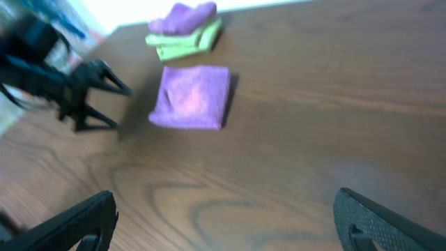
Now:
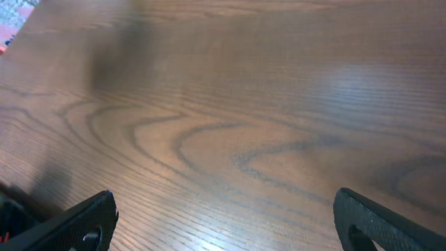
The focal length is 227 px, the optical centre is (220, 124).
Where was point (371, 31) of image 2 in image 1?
[380, 136]
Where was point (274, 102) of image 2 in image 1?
[290, 188]
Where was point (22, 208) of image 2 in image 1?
out of view
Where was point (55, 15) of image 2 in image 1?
hidden
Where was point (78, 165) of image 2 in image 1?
hidden
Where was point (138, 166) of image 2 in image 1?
[152, 229]
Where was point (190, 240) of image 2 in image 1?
out of view
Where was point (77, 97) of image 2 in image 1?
[105, 148]
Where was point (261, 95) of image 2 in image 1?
[278, 179]
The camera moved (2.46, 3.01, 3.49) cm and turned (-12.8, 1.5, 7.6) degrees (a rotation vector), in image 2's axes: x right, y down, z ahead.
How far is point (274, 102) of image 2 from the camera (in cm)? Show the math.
Match in image 1: (290, 188)
Lens distortion: small
Corrected for the turn = (290, 188) rotated by (12.8, -1.5, -7.6) degrees = (286, 127)
Disparity in y = 127 - 102 = 25 px
Pixels from centre = 127 - 124 = 3 px
Depth = (focal length × move down - pixels from centre × move ahead) / disparity = (227 × 3.01 - 3 × 3.49) / 25 = (683.27 - 10.47) / 25 = 672.8 / 25 = 26.9 cm
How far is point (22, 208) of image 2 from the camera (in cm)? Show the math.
Match in image 1: out of view, so can't triangulate
Depth by eye ≈ 36.1 cm
